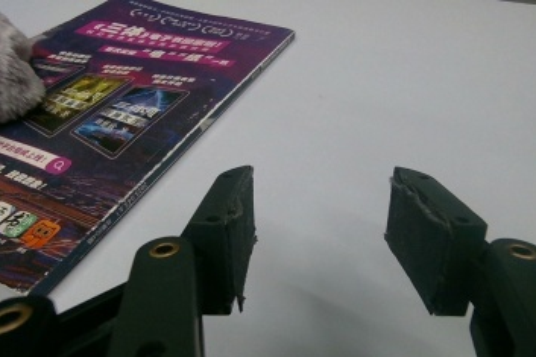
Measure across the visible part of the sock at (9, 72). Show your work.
Actual size: about 5.9 cm
Opposite edges: (9, 22), (9, 119)
Size in pixels = 119 - 22 = 97 px
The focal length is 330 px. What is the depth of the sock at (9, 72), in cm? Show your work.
Distance from the camera = focal length * actual size / size in pixels = 330 * 5.9 / 97 = 20.1 cm
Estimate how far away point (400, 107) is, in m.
0.219
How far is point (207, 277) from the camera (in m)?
0.076
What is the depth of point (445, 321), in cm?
12.4
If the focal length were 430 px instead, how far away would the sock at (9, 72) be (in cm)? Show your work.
Distance from the camera = focal length * actual size / size in pixels = 430 * 5.9 / 97 = 26.2 cm
